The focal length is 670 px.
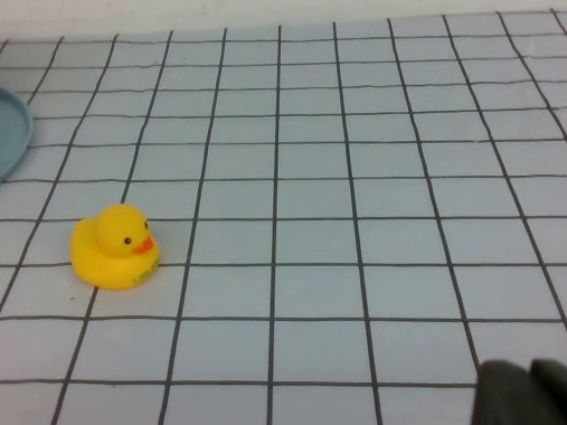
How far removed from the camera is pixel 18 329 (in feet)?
0.930

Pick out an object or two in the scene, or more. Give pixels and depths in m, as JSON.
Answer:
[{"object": "duck", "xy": [115, 248], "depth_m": 0.291}]

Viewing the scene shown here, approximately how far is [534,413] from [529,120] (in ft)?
1.111

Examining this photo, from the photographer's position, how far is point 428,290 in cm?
30.5

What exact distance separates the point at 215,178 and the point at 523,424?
0.282 metres

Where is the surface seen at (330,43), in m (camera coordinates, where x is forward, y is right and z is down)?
(0.475, 0.032, -0.118)

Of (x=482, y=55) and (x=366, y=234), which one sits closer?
(x=366, y=234)

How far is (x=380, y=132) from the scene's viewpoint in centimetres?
39.5

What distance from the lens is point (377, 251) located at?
1.059ft

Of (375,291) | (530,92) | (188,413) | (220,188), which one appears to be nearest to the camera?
(188,413)

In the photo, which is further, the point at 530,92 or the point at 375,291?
the point at 530,92

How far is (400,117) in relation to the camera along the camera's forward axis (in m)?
0.407

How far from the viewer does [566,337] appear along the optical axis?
287 mm

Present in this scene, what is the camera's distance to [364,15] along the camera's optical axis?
499 mm

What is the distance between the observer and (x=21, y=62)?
0.450 metres

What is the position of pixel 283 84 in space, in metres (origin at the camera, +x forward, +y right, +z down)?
(0.435, 0.000, -0.082)

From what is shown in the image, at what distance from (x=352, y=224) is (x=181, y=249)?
8.5 centimetres

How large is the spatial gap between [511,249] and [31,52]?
0.336m
